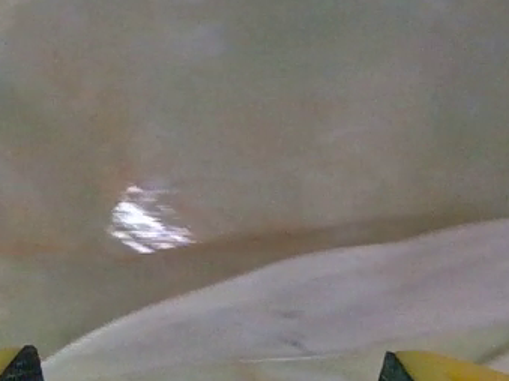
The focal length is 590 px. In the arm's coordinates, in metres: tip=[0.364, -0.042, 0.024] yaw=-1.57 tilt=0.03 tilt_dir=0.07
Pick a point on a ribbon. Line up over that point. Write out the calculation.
Ribbon: pixel (323, 324)
Spot straight below the gripper: (210, 296)
Error right in the picture ≈ 0.021 m
Error up in the picture ≈ -0.006 m
Picture right, in the arm's axes = (cos(yaw), sin(yaw)) = (cos(-1.57), sin(-1.57)) = (0.001, -1.000)
Picture up, in the arm's axes = (-sin(yaw), cos(yaw)) = (1.000, 0.001)
Move = error right × picture right + error up × picture up = 0.021 × (0.001, -1.000) + (-0.006) × (1.000, 0.001) = (-0.006, -0.021) m
New position = tip + move = (0.364, -0.042) + (-0.006, -0.021) = (0.358, -0.063) m
Distance to move = √((-0.006)² + (-0.021)²) = 0.022 m
Already lined up (within 0.02 m)? 0.022 ≥ 0.02, so no
